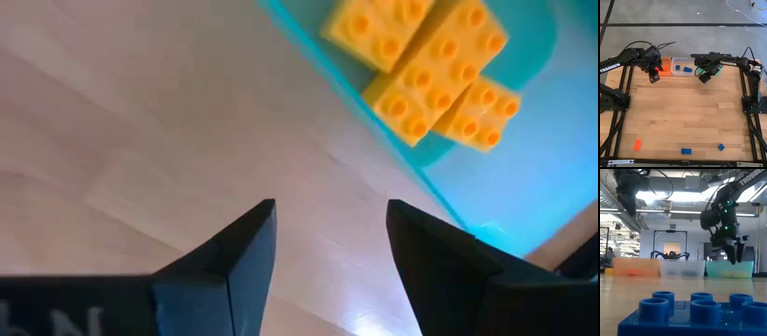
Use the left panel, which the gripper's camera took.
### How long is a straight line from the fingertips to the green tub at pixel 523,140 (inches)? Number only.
6.5

